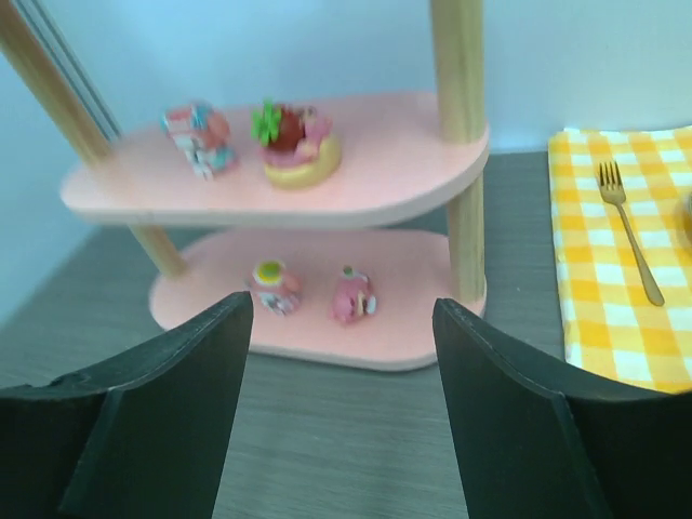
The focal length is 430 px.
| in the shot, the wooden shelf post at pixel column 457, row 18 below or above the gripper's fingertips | above |
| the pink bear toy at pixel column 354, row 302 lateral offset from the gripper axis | right 0.3 in |
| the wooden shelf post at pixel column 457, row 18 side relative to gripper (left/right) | right |
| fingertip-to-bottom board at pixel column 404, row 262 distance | 12.2 in |
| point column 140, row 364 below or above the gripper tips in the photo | below |
